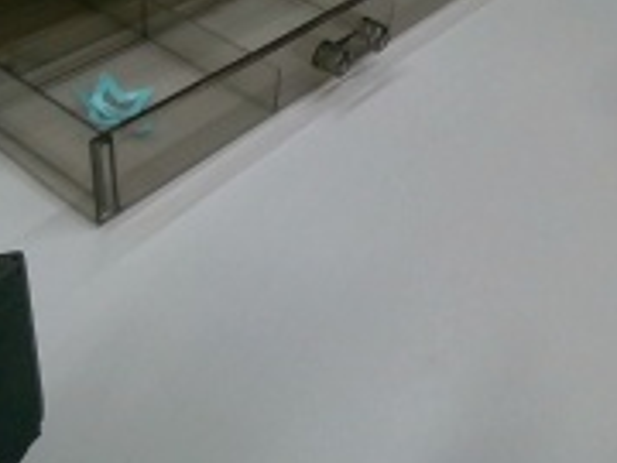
Operator: For this image, is pixel (x=519, y=231) less than 18 inches away from the camera?
1) No 2) Yes
Robot: 2) Yes
Operator: What's the distance to the blue scrap at pixel (x=114, y=97) from the camera position?
1) 34.5 inches 2) 18.6 inches 3) 10.0 inches 4) 5.4 inches
Robot: 3) 10.0 inches
Operator: Which one's further back, pixel (x=464, y=32) or pixel (x=221, y=77)?
1) pixel (x=221, y=77) 2) pixel (x=464, y=32)
Robot: 2) pixel (x=464, y=32)
